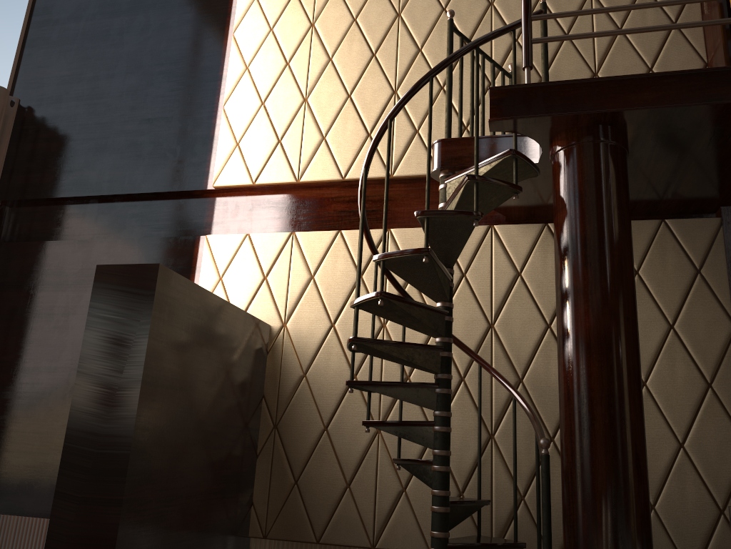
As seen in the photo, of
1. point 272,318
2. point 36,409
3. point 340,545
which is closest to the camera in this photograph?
point 340,545

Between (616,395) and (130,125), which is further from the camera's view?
(130,125)

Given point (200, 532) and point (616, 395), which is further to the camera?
point (200, 532)

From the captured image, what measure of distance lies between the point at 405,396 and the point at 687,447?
1415 mm

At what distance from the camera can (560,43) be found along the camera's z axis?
386 centimetres

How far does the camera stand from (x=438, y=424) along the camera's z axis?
280cm

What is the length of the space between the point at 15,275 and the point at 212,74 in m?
1.95

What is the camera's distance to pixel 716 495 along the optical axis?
2976mm

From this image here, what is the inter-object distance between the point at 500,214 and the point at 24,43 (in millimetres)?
4012

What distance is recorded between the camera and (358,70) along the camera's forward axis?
4145 mm

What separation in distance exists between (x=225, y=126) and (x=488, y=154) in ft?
6.55

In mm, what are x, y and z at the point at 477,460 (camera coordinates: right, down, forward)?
(578, 959, 3277)

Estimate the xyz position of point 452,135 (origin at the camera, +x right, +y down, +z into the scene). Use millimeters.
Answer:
(531, -844, 3846)

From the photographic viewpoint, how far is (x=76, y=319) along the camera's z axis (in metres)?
4.15

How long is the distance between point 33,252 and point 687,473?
4233 millimetres

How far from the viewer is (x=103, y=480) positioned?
2.42 m

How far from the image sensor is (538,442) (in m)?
2.68

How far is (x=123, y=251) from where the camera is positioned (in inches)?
166

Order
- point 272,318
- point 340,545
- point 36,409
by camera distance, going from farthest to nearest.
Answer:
point 36,409 → point 272,318 → point 340,545

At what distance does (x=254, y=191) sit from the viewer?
4186 millimetres

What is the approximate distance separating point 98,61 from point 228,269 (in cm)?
212

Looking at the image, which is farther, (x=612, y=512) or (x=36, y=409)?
(x=36, y=409)

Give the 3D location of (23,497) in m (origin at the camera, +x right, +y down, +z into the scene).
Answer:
(-2.09, 1.36, 3.87)
